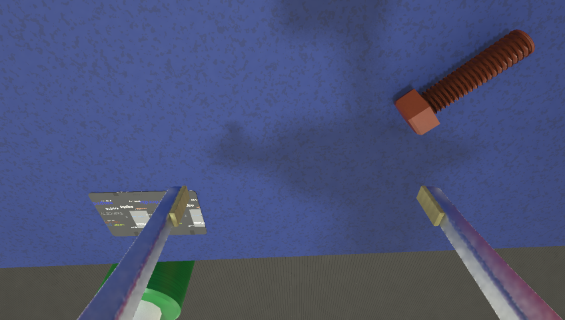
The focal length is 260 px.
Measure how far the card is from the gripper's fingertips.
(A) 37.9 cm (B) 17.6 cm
(B) 17.6 cm
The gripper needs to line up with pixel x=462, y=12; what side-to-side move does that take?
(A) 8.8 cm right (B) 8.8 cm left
(A) 8.8 cm right
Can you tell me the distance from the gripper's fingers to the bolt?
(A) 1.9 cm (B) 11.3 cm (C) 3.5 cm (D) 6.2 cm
(B) 11.3 cm
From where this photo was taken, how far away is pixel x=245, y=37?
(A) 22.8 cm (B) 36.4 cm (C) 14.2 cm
(C) 14.2 cm
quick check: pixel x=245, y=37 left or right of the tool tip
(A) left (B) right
(A) left
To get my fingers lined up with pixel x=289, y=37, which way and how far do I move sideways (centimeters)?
0.4 cm left
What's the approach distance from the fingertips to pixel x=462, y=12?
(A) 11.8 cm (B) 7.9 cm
(B) 7.9 cm
